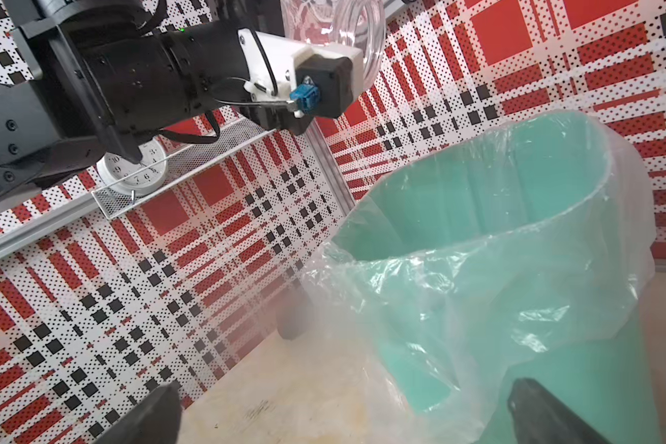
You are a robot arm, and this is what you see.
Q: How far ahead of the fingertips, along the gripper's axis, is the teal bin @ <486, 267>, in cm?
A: About 9 centimeters.
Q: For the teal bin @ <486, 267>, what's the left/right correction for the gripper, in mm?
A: I'd say 75 millimeters to the right.
